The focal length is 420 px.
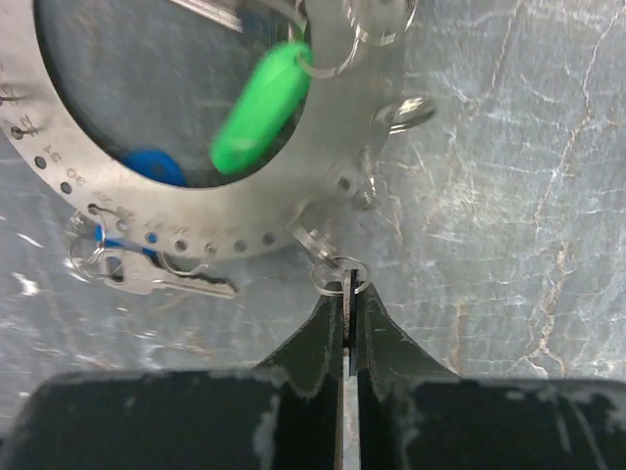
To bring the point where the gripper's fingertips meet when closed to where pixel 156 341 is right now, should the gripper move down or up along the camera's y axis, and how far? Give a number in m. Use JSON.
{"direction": "down", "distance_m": 0.028}

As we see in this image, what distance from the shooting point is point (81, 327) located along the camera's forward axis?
0.194 meters

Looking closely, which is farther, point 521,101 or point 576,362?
point 576,362

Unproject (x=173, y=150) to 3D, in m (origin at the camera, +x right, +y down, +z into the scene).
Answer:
(-0.048, -0.030, 0.154)

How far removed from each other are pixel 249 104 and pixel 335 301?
0.068 metres

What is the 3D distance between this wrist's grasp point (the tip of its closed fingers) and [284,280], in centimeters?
3.5

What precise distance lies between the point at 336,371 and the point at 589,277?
0.135 m

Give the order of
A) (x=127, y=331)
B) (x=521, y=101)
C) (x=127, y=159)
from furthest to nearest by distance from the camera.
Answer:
(x=127, y=331), (x=127, y=159), (x=521, y=101)

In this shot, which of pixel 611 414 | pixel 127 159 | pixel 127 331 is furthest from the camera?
pixel 127 331

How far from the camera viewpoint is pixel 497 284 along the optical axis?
0.164 meters

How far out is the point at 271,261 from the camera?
0.170 metres

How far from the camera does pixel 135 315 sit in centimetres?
18.8

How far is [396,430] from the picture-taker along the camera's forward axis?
0.033 metres

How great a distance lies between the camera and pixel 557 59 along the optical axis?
0.127 m

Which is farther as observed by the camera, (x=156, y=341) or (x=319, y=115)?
(x=156, y=341)

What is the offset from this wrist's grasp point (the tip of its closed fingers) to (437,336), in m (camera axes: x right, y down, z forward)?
(0.040, 0.025, 0.029)

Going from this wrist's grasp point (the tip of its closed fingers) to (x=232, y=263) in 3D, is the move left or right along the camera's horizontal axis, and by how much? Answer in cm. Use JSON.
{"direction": "left", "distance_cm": 4.5}

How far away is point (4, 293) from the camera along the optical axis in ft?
0.621

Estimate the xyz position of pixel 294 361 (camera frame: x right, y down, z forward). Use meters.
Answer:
(-0.003, 0.024, 0.080)

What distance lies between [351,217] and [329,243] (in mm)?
14

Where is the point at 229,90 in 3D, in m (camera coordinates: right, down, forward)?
(-0.027, -0.048, 0.143)

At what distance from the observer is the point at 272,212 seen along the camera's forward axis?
156 mm

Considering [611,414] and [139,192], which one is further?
[139,192]

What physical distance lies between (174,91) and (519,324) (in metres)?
0.161

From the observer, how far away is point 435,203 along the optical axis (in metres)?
0.152

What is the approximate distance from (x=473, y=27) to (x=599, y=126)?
5.5 centimetres

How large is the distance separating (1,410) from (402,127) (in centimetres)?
23.3
